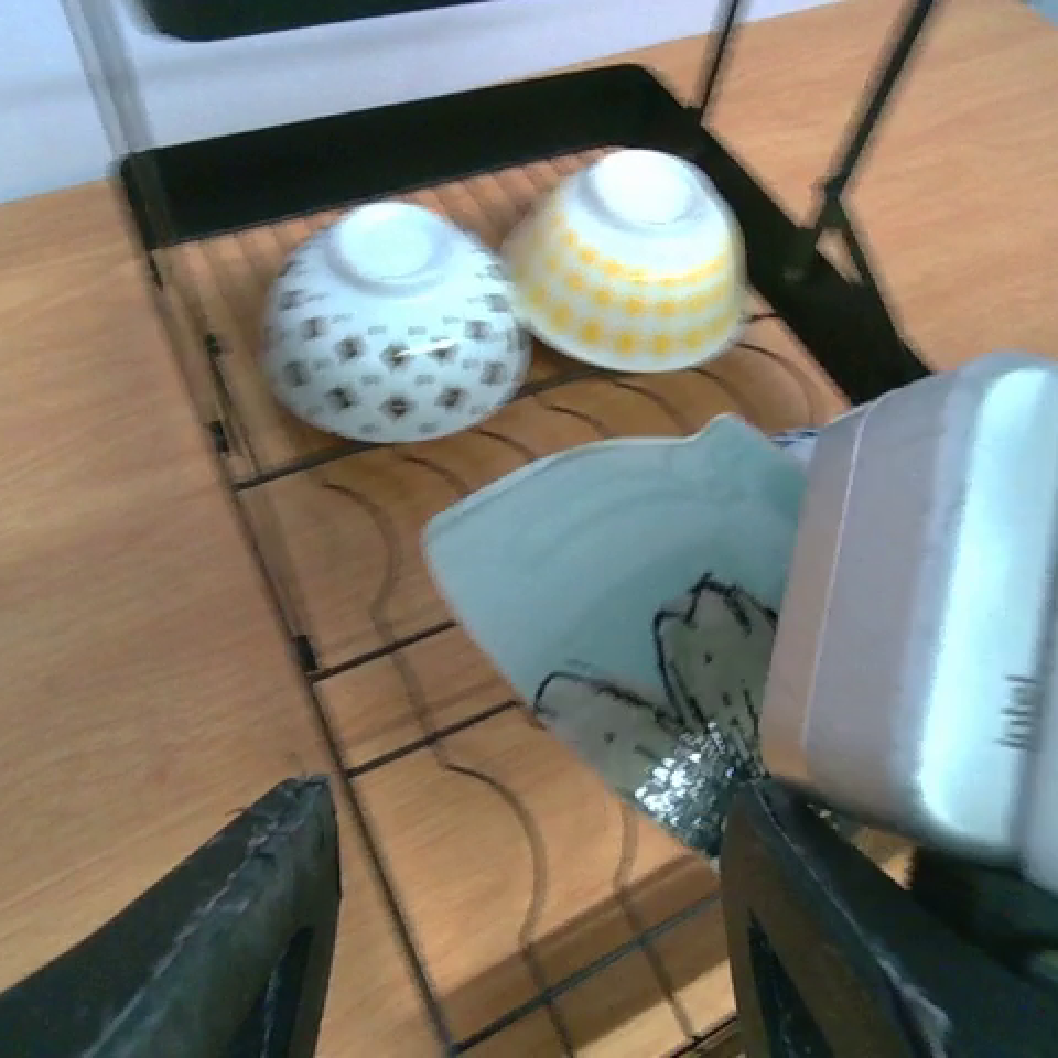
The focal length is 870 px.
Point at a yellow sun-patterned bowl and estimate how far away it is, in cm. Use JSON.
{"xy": [624, 263], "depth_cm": 37.6}
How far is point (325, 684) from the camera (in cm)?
33.1
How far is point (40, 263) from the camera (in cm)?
43.0
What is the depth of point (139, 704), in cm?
32.0
